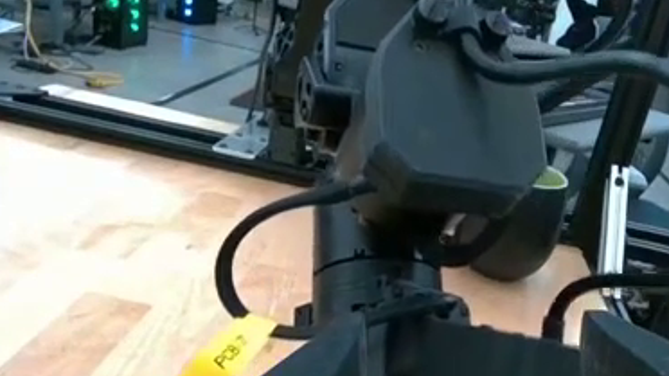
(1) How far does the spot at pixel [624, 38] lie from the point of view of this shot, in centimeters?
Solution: About 57.1 centimeters
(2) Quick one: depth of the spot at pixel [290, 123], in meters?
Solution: About 0.670 meters
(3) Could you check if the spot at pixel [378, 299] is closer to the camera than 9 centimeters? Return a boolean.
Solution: False
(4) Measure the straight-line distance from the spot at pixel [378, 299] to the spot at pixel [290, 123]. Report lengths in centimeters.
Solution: About 47.3 centimeters
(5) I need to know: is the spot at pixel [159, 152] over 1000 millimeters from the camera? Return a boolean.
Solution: False
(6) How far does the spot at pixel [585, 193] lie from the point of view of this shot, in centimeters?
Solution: About 62.1 centimeters
